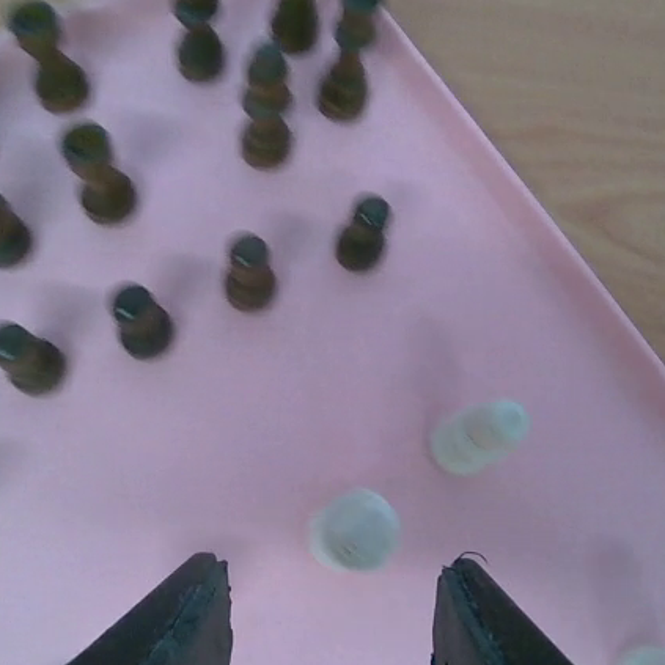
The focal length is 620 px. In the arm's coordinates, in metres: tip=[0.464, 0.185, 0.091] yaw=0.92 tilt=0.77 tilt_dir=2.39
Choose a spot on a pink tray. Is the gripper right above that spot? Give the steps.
Pink tray: pixel (626, 530)
Spot straight below the gripper: (312, 586)
Offset right in the picture ~ 0.092 m
Offset up in the picture ~ 0.016 m
Picture right, in the arm's axes = (cos(yaw), sin(yaw)) = (cos(0.92), sin(0.92)) = (0.606, 0.796)
Picture up, in the arm's axes = (-sin(yaw), cos(yaw)) = (-0.796, 0.606)
Move = offset right * picture right + offset up * picture up = 0.092 * (0.606, 0.796) + 0.016 * (-0.796, 0.606) = (0.043, 0.083) m
New position = tip + move = (0.464, 0.185) + (0.043, 0.083) = (0.507, 0.268) m
Length of the move = sqrt(0.043**2 + 0.083**2) = 0.093 m
Lined up (within 0.02 m)? 0.093 >= 0.02, so no
